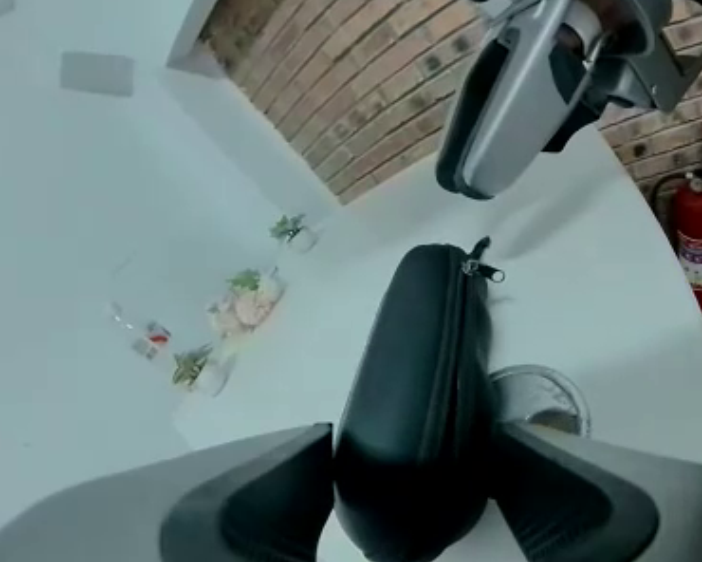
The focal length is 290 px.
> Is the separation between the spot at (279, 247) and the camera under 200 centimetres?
Yes.
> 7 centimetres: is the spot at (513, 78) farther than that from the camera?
Yes.
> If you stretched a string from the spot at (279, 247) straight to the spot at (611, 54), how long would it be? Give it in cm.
Approximately 85.5 centimetres.
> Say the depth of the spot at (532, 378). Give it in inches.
The depth is 4.4 inches.
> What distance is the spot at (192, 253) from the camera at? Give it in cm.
The camera is 77.0 centimetres from the spot at (192, 253).
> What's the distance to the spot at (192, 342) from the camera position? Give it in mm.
Approximately 725 millimetres.
